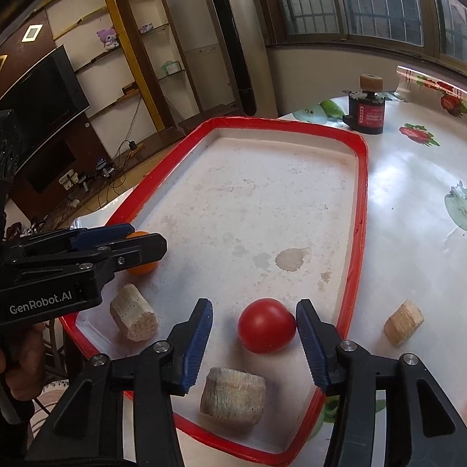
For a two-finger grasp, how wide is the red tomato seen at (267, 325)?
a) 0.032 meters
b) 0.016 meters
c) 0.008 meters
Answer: a
